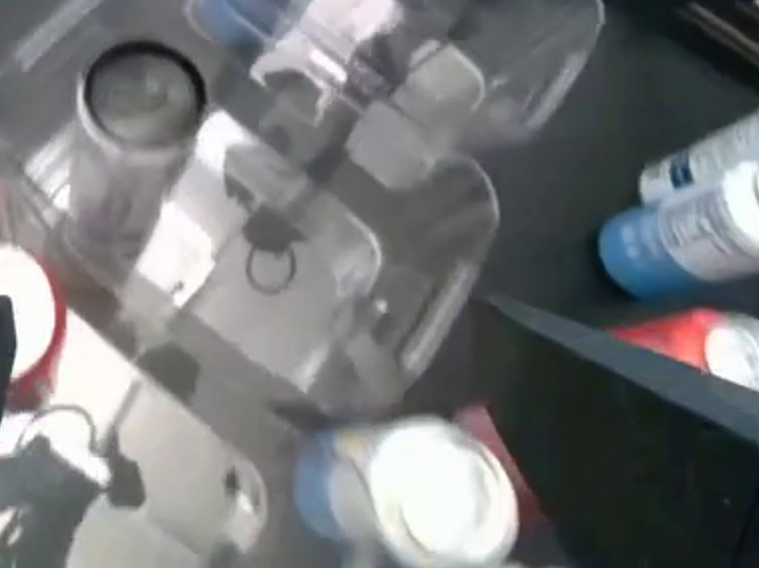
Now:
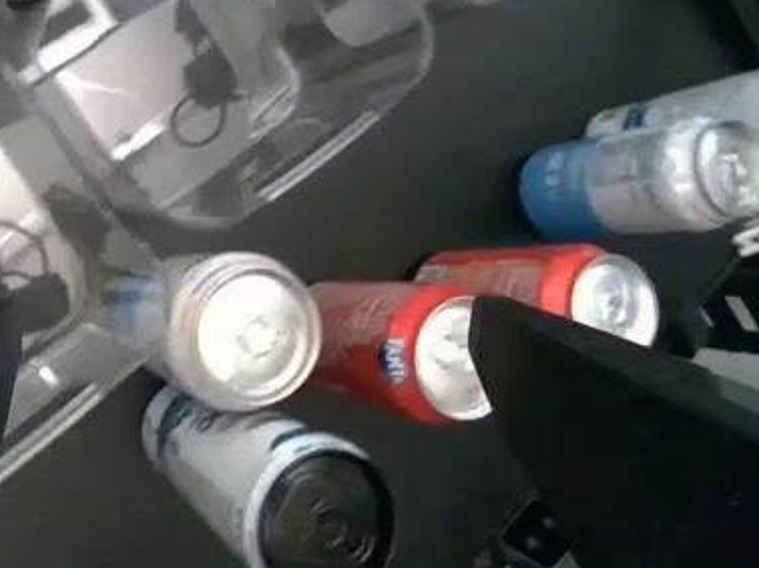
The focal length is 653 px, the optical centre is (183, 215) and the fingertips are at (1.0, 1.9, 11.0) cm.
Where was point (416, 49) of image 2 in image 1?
[485, 199]
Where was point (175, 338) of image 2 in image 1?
[388, 527]
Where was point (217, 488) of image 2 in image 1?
out of view
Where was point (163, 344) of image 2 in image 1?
[380, 541]
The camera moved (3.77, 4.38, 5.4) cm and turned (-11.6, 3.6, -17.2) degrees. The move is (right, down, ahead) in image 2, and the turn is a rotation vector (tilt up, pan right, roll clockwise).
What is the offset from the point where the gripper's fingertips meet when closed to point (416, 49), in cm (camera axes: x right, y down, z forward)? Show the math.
Same point in image 1: (485, 199)
Lens distortion: small
Without the rotation = (485, 199) rotated by (11.6, -3.6, 17.2) degrees = (451, 152)
Disparity in y = 152 − 49 = 103 px
Pixels from centre = 152 − 215 = -63 px
Depth = (focal length × move down − pixels from centre × move ahead) ÷ disparity = (653 × 4.38 − (-63) × 5.4) ÷ 103 = (2860.14 − (-340.2)) ÷ 103 = 3200.34 ÷ 103 = 31.1 cm
Right of the camera = (x − centre x) × depth ÷ focal length = (416 − 183) × 31.1 ÷ 653 = 11.1 cm
Down from the camera = (y − centre y) × depth ÷ focal length = (49 − 215) × 31.1 ÷ 653 = -7.9 cm
Offset = (right, down, depth) − fingertips = (11.1, -7.9, 31.1) − (1.0, 1.9, 11.0) = (10.1, -9.8, 20.1) cm
Between the fingers? no
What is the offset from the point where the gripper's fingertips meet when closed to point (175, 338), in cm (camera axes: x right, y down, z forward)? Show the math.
Same point in image 1: (388, 527)
Lens distortion: small
Without the rotation = (388, 527) rotated by (11.6, -3.6, 17.2) degrees = (257, 411)
Disparity in x = 257 − 175 = 82 px
Pixels from centre = 257 − 183 = 74 px
Depth = (focal length × move right − pixels from centre × move ahead) ÷ disparity = (653 × 3.77 − 74 × 5.4) ÷ 82 = (2461.81 − 399.6) ÷ 82 = 2062.21 ÷ 82 = 25.1 cm
Right of the camera = (x − centre x) × depth ÷ focal length = (175 − 183) × 25.1 ÷ 653 = -0.3 cm
Down from the camera = (y − centre y) × depth ÷ focal length = (338 − 215) × 25.1 ÷ 653 = 4.7 cm
Offset = (right, down, depth) − fingertips = (-0.3, 4.7, 25.1) − (1.0, 1.9, 11.0) = (-1.3, 2.8, 14.1) cm
Between the fingers? no
